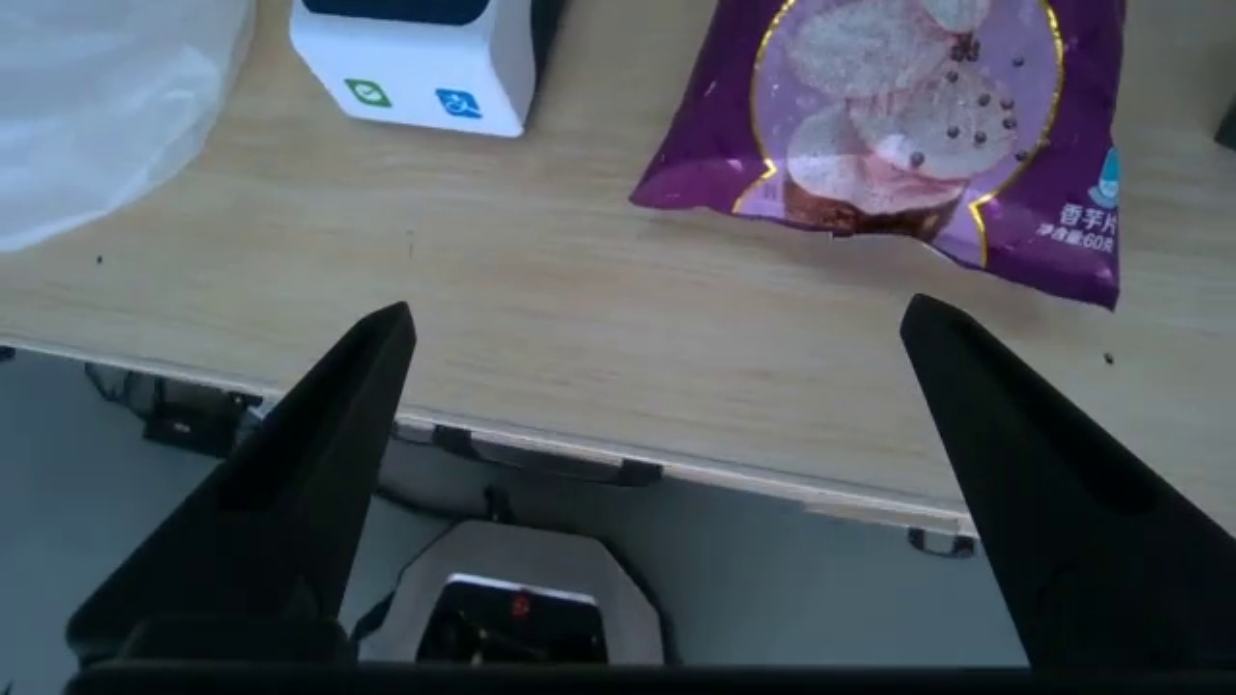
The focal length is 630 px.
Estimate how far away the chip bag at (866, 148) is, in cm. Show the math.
Real size ≈ 16.4 cm
Endpoints: (660, 144), (1114, 154)
Apparent size = √((1114 − 660)² + (154 − 144)²) = 454 px
Depth = focal length × real size / apparent size = 630 × 16.4 / 454 = 22.8 cm
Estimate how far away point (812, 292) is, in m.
0.255
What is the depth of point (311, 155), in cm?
29.7
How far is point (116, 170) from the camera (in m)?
0.310
